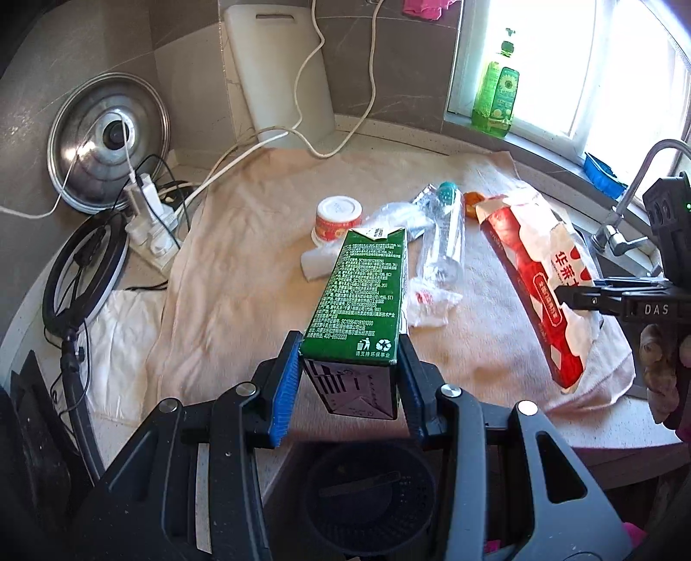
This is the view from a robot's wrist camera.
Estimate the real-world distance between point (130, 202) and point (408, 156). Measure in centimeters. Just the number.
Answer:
51.2
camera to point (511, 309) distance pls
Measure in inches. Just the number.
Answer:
10.2
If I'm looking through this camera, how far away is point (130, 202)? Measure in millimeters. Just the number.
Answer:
290
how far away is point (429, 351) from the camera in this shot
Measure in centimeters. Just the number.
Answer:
23.8
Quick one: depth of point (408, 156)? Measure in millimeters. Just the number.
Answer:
496
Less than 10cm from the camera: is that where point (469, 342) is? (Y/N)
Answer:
N
